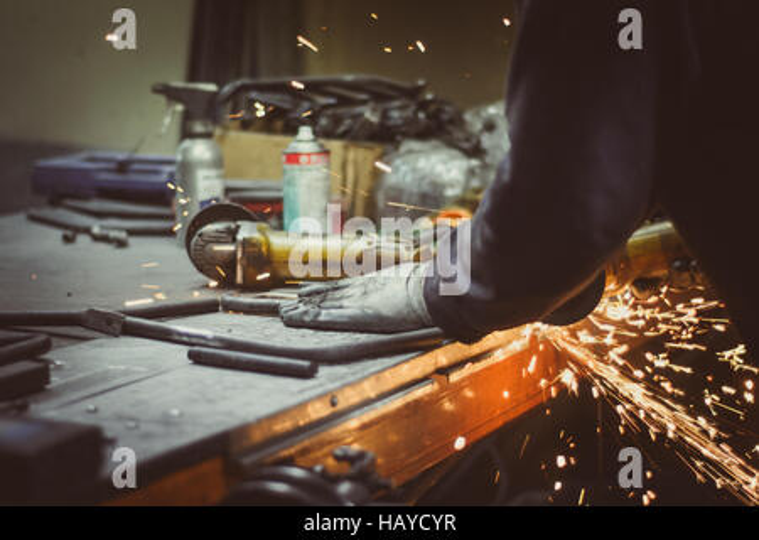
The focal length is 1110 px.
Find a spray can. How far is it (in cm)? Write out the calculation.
Location: (194, 152)
Opposite edges: (183, 245), (194, 83)
Size in the image = sqrt((194 - 183)^2 + (245 - 83)^2) = 162 px
Real size: about 25.7 cm
Depth = focal length * real size / size in the image = 1110 * 25.7 / 162 = 176.1 cm
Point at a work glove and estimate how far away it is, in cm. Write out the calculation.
Location: (363, 302)
Opposite edges: (280, 313), (422, 296)
Size in the image = sqrt((422 - 280)^2 + (313 - 296)^2) = 143 px
Real size: about 17.1 cm
Depth = focal length * real size / size in the image = 1110 * 17.1 / 143 = 132.7 cm
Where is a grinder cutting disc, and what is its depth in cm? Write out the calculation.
Location: (216, 235)
Opposite edges: (206, 275), (226, 203)
Size in the image = sqrt((226 - 206)^2 + (275 - 203)^2) = 75 px
Real size: about 10.4 cm
Depth = focal length * real size / size in the image = 1110 * 10.4 / 75 = 153.9 cm
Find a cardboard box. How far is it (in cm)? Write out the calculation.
Location: (341, 164)
Opposite edges: (216, 139), (375, 179)
Size in the image = sqrt((375 - 216)^2 + (179 - 139)^2) = 164 px
Real size: about 31.5 cm
Depth = focal length * real size / size in the image = 1110 * 31.5 / 164 = 213.2 cm
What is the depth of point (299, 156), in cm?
165.7
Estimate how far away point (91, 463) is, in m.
0.977
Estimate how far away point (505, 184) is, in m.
1.112
